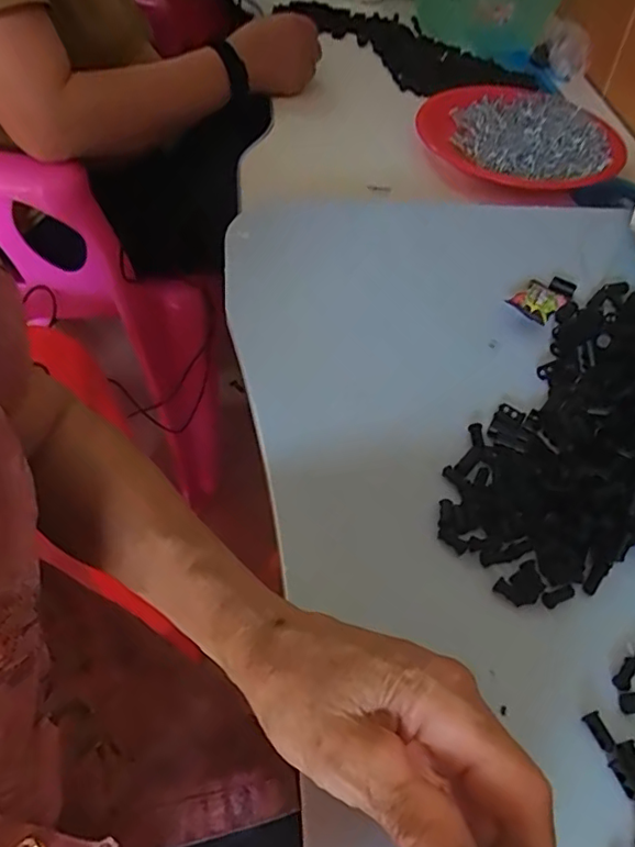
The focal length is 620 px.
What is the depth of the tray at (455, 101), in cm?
71.7
